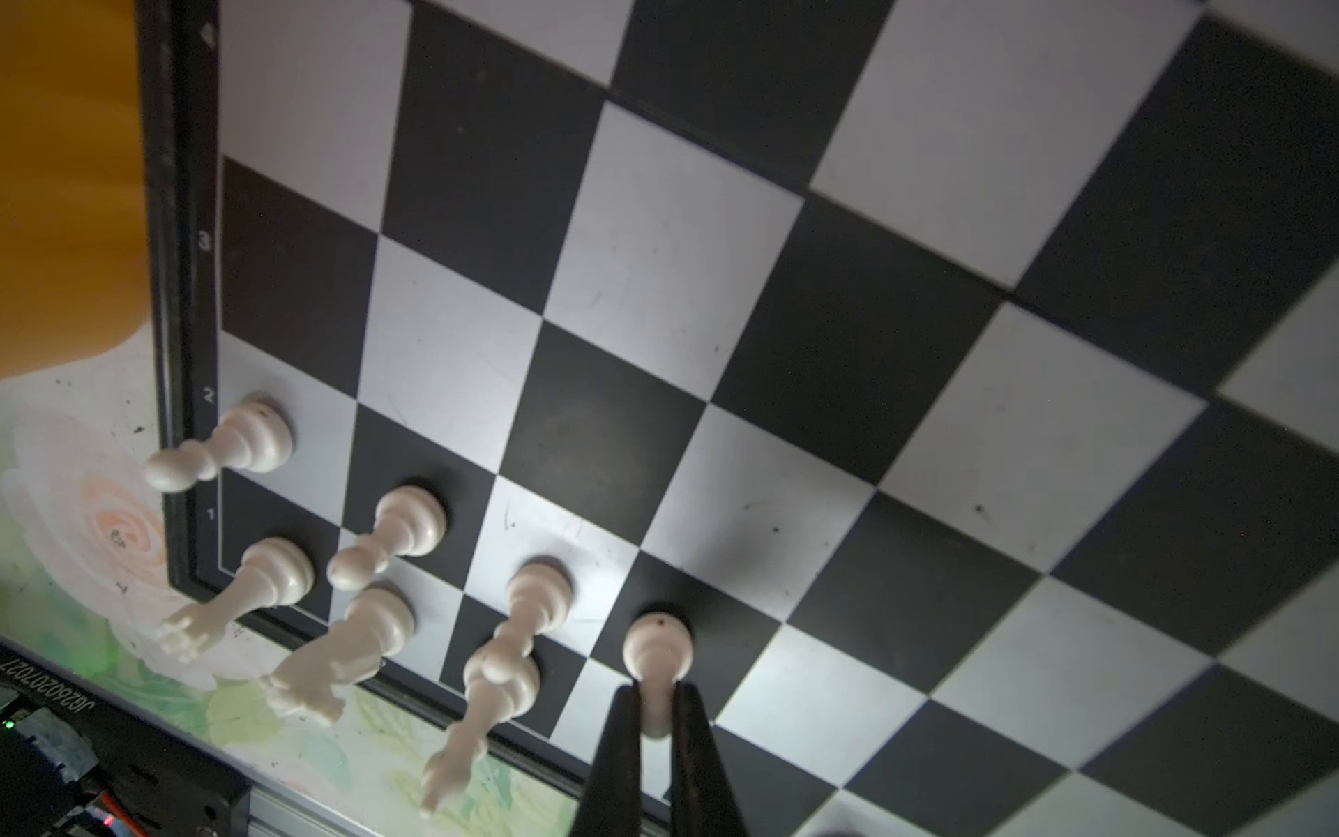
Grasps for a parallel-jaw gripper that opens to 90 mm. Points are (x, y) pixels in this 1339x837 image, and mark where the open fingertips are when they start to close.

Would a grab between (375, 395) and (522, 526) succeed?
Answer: No

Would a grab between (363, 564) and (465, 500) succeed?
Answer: Yes

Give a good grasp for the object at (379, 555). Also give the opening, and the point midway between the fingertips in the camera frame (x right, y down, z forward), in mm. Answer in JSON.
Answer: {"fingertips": [[342, 439], [467, 606]], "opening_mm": 46, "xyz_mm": [-57, 18, 108]}

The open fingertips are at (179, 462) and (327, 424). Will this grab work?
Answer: Yes

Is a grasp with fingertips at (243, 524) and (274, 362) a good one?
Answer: Yes

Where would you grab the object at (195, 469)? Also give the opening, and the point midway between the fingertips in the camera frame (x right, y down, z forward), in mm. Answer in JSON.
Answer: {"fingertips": [[223, 386], [269, 495]], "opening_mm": 26, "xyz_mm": [-95, 0, 109]}

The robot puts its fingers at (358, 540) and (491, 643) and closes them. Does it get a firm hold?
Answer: No

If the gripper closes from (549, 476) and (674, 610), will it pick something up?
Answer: No

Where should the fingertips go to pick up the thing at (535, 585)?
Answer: [[467, 545], [600, 658]]

